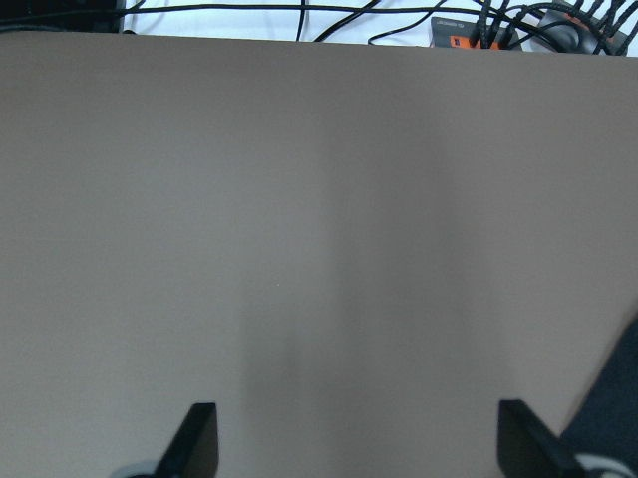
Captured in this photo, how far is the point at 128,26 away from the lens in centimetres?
46.4

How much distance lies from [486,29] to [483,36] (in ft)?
0.177

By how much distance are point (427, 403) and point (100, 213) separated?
10.16 inches

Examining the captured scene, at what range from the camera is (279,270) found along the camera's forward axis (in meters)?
0.324

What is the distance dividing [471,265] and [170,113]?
10.36 inches

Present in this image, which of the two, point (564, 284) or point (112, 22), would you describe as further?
point (112, 22)

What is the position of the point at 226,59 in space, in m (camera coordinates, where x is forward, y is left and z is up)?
(0.402, 0.080, 0.158)

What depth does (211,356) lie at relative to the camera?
0.960ft

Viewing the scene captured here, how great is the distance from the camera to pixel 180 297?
0.308 meters

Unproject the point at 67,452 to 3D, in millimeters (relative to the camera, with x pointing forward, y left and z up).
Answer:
(260, 142, -119)

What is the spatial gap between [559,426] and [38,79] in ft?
1.525

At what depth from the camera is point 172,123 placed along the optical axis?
0.371 meters

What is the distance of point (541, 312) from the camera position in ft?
1.081

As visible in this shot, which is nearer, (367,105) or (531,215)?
(531,215)

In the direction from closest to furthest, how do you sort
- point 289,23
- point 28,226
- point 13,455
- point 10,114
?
point 13,455, point 28,226, point 10,114, point 289,23

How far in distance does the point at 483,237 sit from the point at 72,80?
353 mm

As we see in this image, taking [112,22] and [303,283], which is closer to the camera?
[303,283]

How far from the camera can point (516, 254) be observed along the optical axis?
13.65 inches

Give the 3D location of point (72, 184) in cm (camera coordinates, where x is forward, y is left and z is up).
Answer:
(33.8, 18.0, 4.2)

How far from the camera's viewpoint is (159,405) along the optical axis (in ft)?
0.907

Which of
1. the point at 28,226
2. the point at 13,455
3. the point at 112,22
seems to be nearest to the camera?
the point at 13,455

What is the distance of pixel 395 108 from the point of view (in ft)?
1.280

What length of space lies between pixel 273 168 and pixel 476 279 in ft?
0.567
